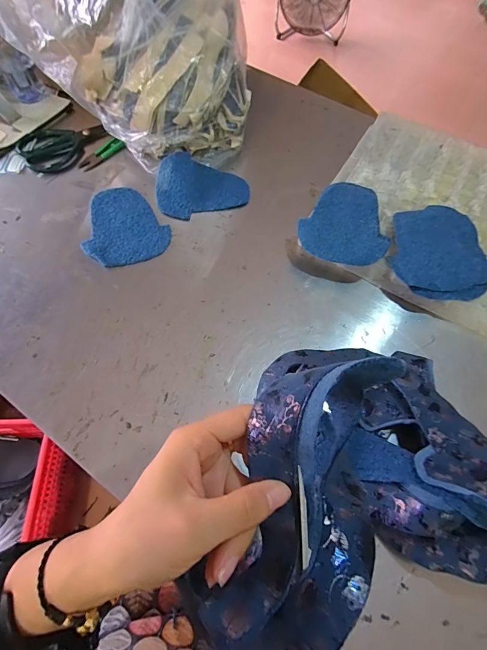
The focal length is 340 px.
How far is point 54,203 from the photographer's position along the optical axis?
1.839 feet

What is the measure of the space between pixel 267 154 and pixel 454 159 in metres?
0.347

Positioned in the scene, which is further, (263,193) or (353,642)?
(263,193)

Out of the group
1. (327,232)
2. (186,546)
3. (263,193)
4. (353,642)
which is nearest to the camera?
(186,546)

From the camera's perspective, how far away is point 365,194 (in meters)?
0.549

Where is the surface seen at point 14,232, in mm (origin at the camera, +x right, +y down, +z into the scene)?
(-360, -146, 536)

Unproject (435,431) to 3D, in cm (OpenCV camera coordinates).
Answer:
(20.6, 11.4, 36.5)

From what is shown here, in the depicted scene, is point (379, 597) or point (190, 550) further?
point (379, 597)

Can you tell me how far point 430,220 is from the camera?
529mm

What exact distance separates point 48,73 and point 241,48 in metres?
0.310

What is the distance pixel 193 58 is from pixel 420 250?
0.458 meters

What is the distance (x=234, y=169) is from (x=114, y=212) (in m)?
0.232

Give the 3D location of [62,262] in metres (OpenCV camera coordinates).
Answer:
(-0.269, -0.094, 0.506)

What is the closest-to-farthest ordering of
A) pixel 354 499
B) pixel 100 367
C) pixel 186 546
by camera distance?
pixel 186 546 < pixel 354 499 < pixel 100 367

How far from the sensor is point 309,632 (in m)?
0.173

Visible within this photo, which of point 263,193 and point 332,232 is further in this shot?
point 263,193

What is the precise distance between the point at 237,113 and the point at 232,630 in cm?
69.0

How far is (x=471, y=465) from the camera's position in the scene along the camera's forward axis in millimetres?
328

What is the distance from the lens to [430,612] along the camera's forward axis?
33.2 centimetres

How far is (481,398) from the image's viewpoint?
17.33 inches

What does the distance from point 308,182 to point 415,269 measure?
10.32 inches

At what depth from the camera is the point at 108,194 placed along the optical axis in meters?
0.572

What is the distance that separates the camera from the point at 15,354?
43.7 cm
